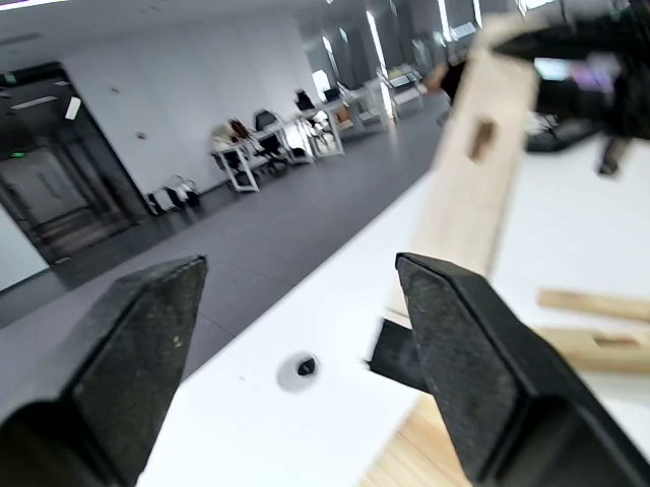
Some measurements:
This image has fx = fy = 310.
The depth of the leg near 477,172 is 15cm.
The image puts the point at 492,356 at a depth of 6cm.
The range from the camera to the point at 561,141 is 70cm.
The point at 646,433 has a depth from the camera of 21cm.
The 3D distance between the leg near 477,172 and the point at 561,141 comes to 76cm.
